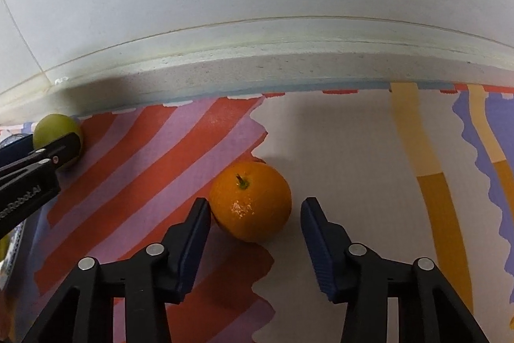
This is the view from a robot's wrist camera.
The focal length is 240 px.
The width of the orange is 4 centimetres.
Weighing the orange against the green fruit for camera distance, the nearer is the orange.
